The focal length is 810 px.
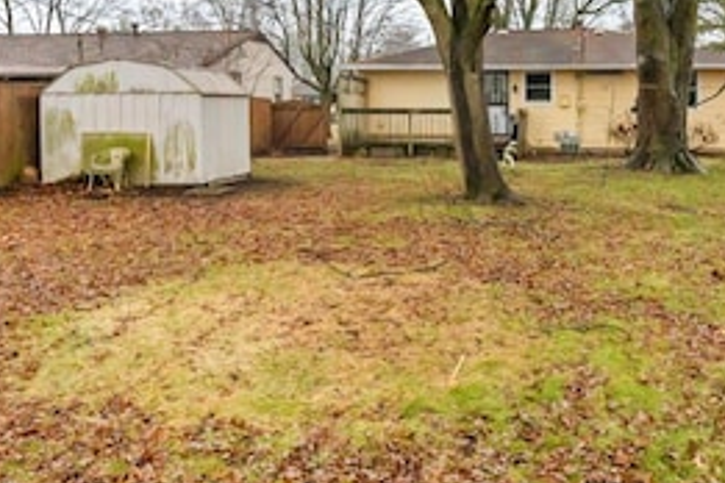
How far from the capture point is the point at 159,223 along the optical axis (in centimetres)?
916

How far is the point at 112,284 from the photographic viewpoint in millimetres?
6308

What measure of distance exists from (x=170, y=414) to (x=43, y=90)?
31.5 ft

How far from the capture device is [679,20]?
13031mm

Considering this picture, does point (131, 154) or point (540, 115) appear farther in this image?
point (540, 115)

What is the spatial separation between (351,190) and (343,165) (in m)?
5.06

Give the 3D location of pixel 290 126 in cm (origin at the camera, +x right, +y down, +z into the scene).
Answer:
(-195, -328, 2255)

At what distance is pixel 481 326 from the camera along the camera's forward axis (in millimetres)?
5079

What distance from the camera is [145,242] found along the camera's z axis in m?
7.99

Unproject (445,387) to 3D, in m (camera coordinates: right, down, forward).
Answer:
(0.44, 0.72, 4.21)

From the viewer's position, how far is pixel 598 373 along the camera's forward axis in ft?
14.1

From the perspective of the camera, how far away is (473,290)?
5905 millimetres

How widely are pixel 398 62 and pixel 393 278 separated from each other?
14970 millimetres

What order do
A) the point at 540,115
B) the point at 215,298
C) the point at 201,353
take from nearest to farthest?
the point at 201,353 → the point at 215,298 → the point at 540,115

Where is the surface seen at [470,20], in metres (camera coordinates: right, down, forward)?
(1.26, -2.55, 8.99)

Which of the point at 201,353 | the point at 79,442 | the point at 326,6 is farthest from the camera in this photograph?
the point at 326,6

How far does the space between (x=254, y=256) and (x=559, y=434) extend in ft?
13.1

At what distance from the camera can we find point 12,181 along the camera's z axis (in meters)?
12.1

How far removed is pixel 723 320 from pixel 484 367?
1760 mm

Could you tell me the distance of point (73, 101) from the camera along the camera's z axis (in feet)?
39.5

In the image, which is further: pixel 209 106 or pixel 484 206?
pixel 209 106

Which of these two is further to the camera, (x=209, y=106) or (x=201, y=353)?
(x=209, y=106)

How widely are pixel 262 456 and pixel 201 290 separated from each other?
8.69ft
